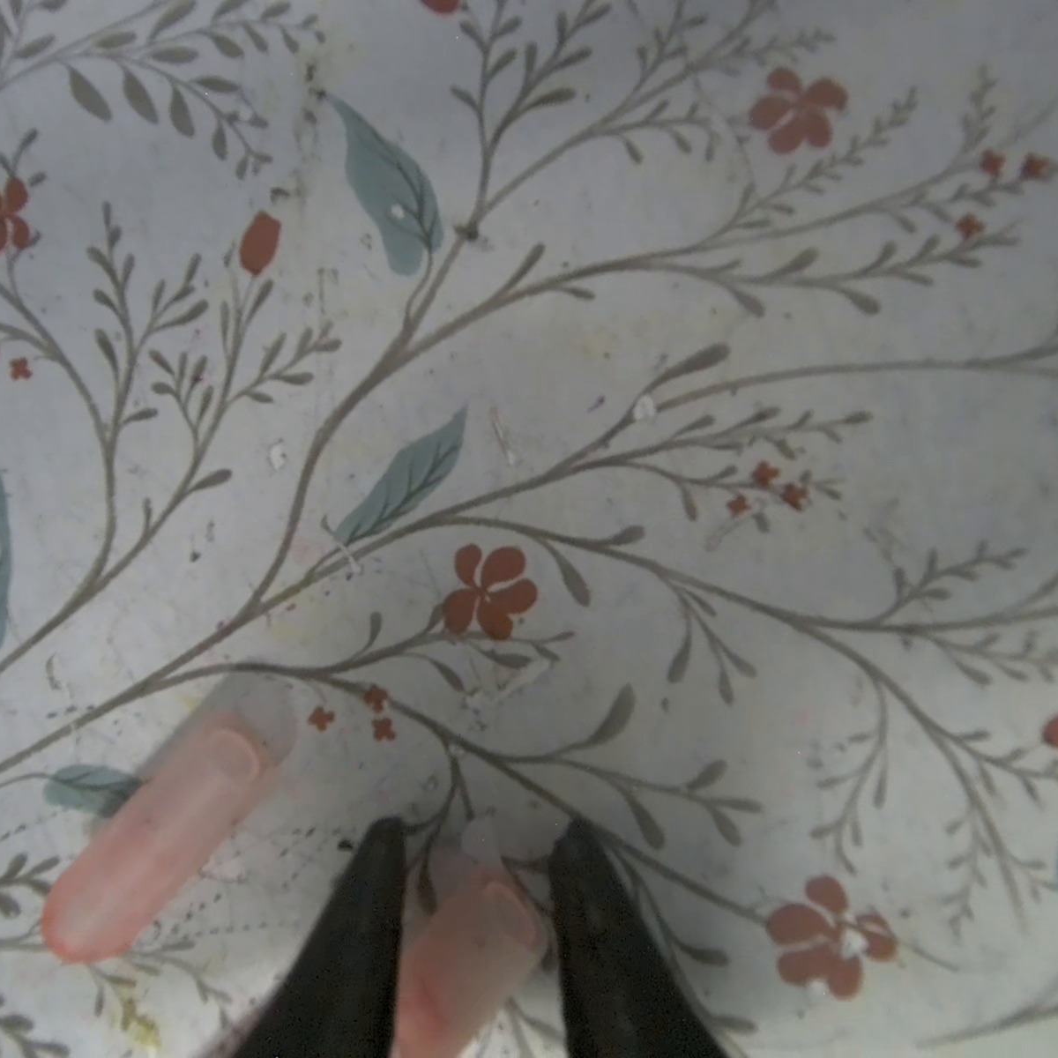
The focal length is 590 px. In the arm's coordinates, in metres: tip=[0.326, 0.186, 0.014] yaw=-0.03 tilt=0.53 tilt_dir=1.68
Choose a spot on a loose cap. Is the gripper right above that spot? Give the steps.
Loose cap: at (171, 826)
Spot straight below the gripper: (477, 841)
Error right in the image: about -0.051 m
Error up in the image: about 0.002 m
Image right, in the arm's axes = (cos(yaw), sin(yaw)) = (cos(-0.03), sin(-0.03)) = (1.000, -0.030)
Image up, in the arm's axes = (-sin(yaw), cos(yaw)) = (0.030, 1.000)
Move = error right * image right + error up * image up = -0.051 * (1.000, -0.030) + 0.002 * (0.030, 1.000) = (-0.051, 0.004) m
Target = tip + move = (0.326, 0.186) + (-0.051, 0.004) = (0.275, 0.190) m
Distance to move = sqrt((-0.051)^2 + 0.004^2) = 0.051 m
Lined up (within 0.02 m)? 0.051 >= 0.02, so no
